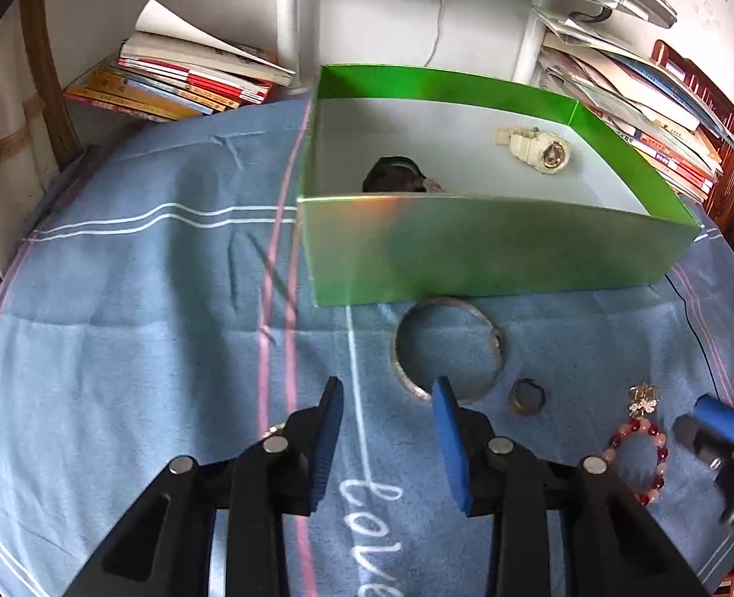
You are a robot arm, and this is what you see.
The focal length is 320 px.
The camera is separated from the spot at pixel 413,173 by 19.6 centimetres.
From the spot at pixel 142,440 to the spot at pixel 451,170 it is 28.9 centimetres.
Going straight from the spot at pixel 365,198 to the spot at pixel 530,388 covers 12.4 centimetres.
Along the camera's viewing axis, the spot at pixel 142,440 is 12.2 centimetres out.
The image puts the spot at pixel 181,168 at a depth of 24.8 centimetres.
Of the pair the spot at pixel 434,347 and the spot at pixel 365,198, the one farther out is the spot at pixel 434,347.
